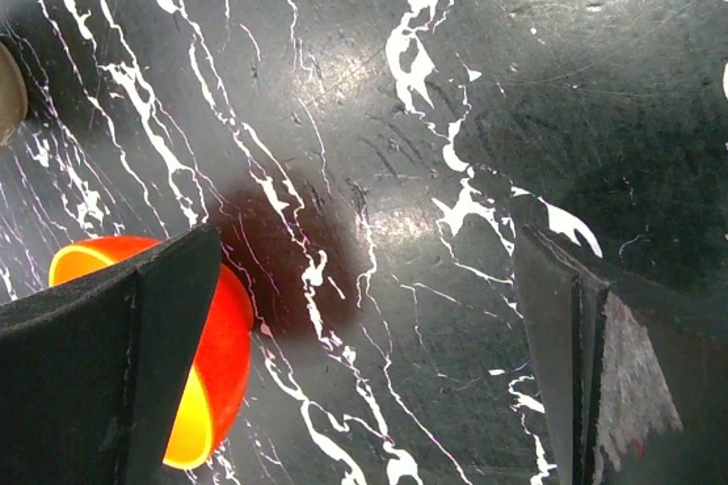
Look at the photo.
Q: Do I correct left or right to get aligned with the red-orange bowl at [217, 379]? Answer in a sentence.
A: The red-orange bowl at [217, 379] is positioned to the gripper's left.
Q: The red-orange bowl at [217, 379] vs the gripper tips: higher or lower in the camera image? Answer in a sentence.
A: The red-orange bowl at [217, 379] is lower in the camera image.
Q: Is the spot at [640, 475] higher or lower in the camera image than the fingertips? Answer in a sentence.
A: The spot at [640, 475] is lower in the camera image.
